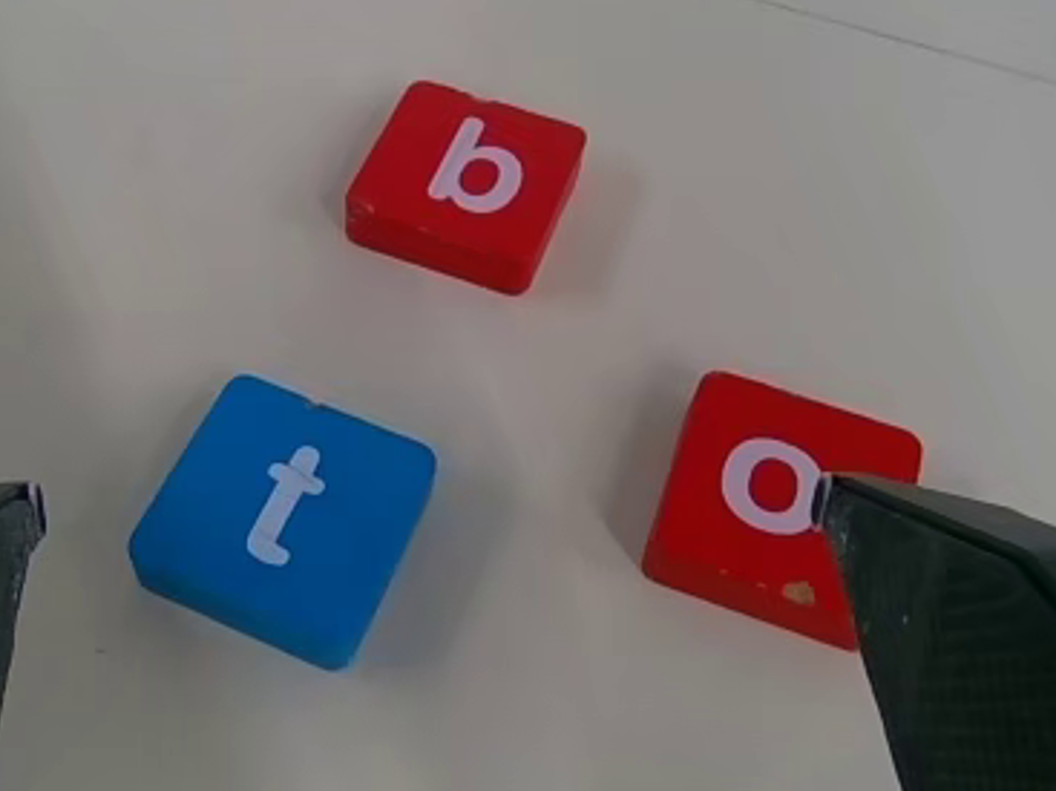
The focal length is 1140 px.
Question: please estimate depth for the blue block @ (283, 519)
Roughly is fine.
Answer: 14 cm

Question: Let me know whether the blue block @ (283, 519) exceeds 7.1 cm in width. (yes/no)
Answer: No

